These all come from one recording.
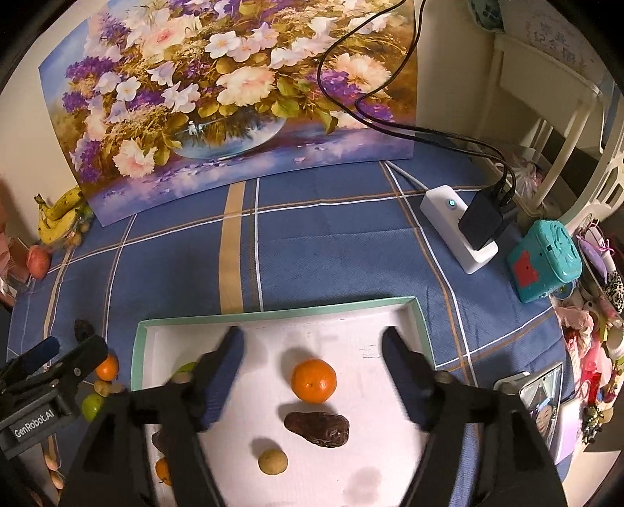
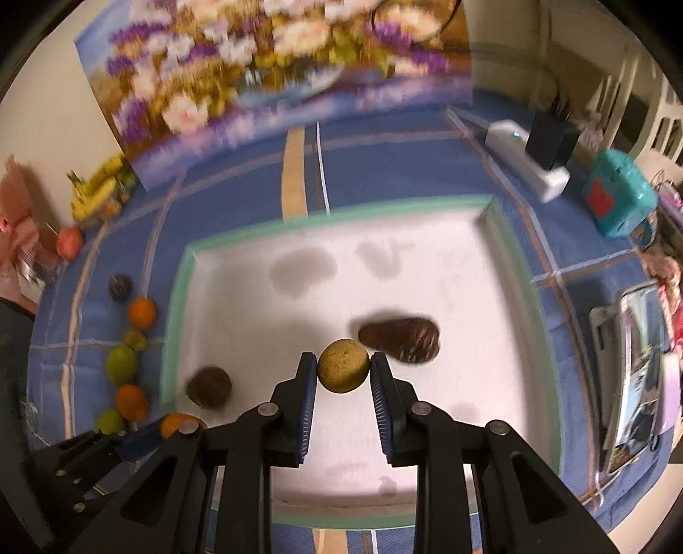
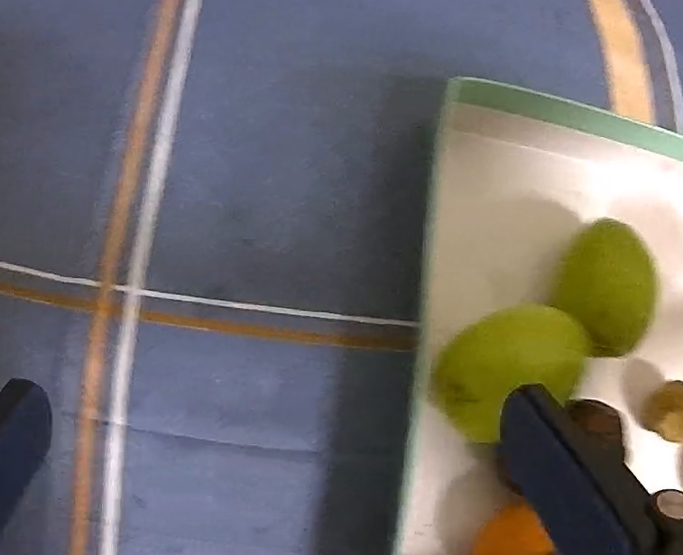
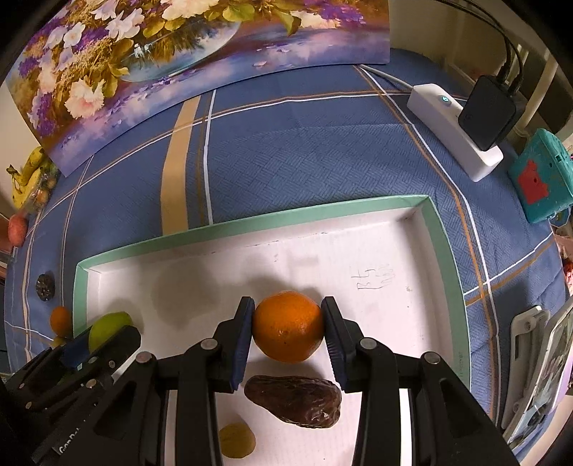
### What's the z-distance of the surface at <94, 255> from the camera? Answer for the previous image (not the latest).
~172 millimetres

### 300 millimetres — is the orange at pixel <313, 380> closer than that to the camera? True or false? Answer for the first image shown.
true

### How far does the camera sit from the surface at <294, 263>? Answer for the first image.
~259 millimetres

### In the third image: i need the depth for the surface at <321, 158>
~195 millimetres

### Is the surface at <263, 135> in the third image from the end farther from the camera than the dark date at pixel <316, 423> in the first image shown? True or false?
true

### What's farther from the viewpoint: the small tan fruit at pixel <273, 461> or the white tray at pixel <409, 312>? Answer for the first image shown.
the white tray

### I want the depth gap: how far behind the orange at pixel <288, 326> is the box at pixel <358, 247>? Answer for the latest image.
~42 millimetres

